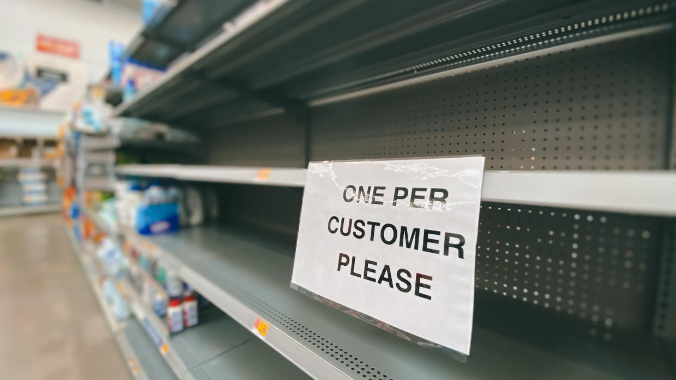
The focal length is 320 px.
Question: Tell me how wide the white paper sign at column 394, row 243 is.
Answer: approximately 28.4 cm

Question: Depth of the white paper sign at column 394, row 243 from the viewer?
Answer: approximately 45.6 cm

